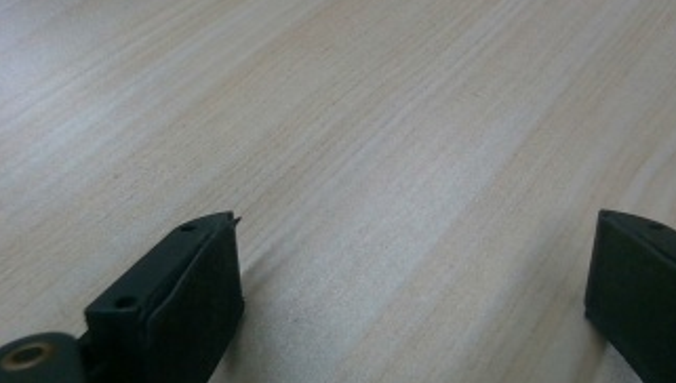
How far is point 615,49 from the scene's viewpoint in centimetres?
14.3

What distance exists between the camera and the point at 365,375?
9.8 cm

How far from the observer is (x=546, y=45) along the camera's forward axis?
145 millimetres

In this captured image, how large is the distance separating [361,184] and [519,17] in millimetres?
85

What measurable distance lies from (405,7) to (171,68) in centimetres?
8.0

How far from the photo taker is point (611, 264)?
0.078 m

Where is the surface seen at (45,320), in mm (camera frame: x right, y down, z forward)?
(-67, 30, 110)

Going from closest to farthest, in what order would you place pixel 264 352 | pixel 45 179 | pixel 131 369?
pixel 131 369, pixel 264 352, pixel 45 179

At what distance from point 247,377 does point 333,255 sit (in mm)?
34

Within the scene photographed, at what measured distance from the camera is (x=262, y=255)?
11.5cm

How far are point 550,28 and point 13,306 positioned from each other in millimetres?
172

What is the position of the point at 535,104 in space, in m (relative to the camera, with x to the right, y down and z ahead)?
(0.059, -0.026, 0.133)

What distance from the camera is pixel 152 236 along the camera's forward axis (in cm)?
11.9

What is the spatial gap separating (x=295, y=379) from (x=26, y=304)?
67 mm

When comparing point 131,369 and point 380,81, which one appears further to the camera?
point 380,81

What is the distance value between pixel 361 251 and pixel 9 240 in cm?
8.9

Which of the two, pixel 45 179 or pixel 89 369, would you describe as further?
pixel 45 179

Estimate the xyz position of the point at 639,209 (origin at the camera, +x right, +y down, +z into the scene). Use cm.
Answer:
(7.9, 0.5, 11.3)

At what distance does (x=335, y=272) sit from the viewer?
11.1 cm

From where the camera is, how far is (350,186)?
123mm

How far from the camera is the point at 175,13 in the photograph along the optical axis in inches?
6.41

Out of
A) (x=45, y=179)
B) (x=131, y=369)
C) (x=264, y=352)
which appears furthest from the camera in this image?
(x=45, y=179)

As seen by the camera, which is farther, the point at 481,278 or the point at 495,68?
the point at 495,68
